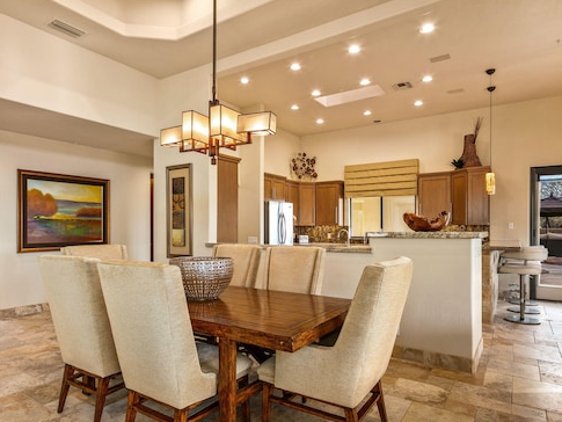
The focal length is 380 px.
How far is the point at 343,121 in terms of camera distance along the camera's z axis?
23.9ft

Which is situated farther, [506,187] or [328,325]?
[506,187]

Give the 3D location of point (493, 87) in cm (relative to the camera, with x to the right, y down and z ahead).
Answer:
(305, -178, 573)

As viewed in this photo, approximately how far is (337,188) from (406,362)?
470 cm

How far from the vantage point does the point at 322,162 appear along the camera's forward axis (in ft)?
26.6

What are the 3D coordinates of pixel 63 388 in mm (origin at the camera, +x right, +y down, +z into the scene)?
(-1413, 1152, 2346)

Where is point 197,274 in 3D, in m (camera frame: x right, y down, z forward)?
(-0.54, 0.40, 2.38)

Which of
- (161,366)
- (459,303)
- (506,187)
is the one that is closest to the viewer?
(161,366)

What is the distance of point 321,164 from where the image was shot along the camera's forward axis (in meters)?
8.11

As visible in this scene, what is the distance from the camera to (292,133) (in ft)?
26.3

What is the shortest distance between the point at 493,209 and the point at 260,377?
5858mm

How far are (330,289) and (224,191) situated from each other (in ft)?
6.92

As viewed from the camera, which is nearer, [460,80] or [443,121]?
[460,80]

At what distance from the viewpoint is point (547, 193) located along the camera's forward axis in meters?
6.38

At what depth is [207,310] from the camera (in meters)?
2.20

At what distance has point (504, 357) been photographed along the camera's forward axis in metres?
3.56

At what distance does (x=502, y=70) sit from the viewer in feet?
16.7

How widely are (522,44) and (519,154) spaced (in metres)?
2.55

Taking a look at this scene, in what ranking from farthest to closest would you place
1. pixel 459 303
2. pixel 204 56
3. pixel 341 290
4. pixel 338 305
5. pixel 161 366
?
pixel 204 56 > pixel 341 290 > pixel 459 303 > pixel 338 305 > pixel 161 366

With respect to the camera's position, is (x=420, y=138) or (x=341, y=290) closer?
(x=341, y=290)

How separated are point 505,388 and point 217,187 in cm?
363

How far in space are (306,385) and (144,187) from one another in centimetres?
552

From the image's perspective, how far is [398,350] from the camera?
3.49 meters
